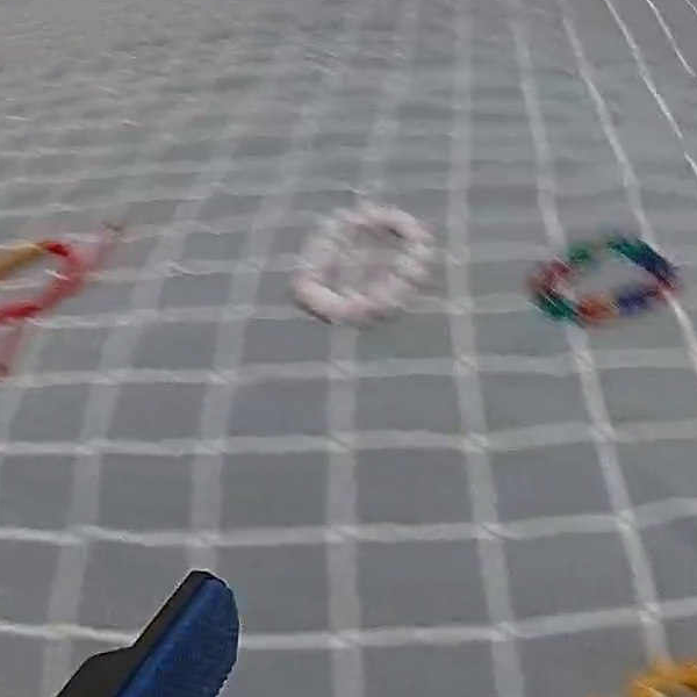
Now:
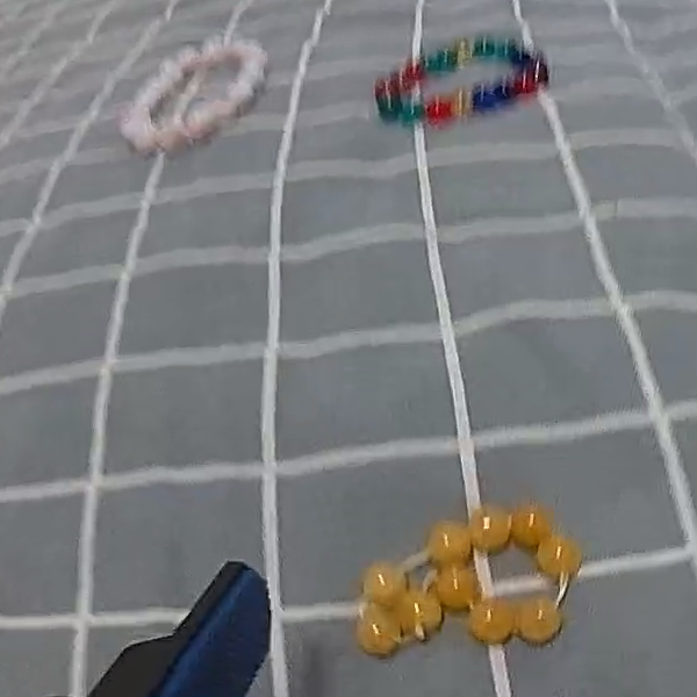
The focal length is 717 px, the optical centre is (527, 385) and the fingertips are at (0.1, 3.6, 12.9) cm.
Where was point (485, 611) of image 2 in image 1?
out of view
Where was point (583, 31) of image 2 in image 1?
[693, 228]
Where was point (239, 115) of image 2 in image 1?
[413, 295]
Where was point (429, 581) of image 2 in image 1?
out of view
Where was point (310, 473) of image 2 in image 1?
[540, 635]
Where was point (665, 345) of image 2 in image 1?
out of view
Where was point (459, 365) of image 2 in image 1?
[642, 551]
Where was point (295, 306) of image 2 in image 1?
[506, 493]
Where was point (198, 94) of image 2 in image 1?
[367, 263]
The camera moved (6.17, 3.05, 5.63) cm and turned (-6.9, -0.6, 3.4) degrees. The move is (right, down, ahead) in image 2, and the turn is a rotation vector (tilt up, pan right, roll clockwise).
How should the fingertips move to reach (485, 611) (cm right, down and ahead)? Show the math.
Same point in image 1: out of view, so can't triangulate
Depth by eye ~ 15.0 cm
Right of the camera ~ -0.9 cm
Down from the camera ~ 4.9 cm
Offset = (right, down, depth) - fingertips = (-0.9, 4.9, 15.0) - (0.1, 3.6, 12.9) = (-1.0, 1.3, 2.1) cm
Between the fingers? no
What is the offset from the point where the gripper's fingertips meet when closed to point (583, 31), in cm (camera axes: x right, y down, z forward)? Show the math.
Same point in image 1: (693, 228)
Lens distortion: significant, but it mostly cancels in the depth
With the camera's turn undone = (693, 228) rotated by (6.9, 0.6, -3.4) degrees = (694, 124)
Shift in x = 694 - 583 = 111 px
Pixels from centre = 694 - 527 = 167 px
Depth = (focal length * move right - pixels from centre * move ahead) / shift = (717 * 6.17 - 167 * 5.63) / 111 = (4423.89 - 940.21) / 111 = 3483.68 / 111 = 31.4 cm
Right of the camera ~ 2.7 cm
Down from the camera ~ -17.0 cm
Offset = (right, down, depth) - fingertips = (2.7, -17.0, 31.4) - (0.1, 3.6, 12.9) = (2.6, -20.6, 18.5) cm
Between the fingers? no
